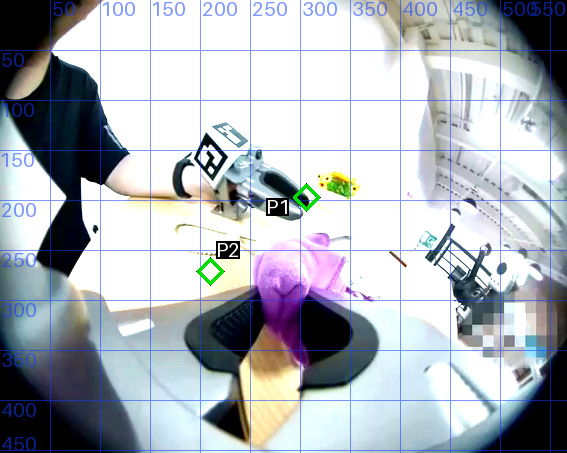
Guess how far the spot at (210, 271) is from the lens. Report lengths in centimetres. ~14.4 centimetres
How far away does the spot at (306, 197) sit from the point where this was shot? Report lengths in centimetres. ~23.5 centimetres
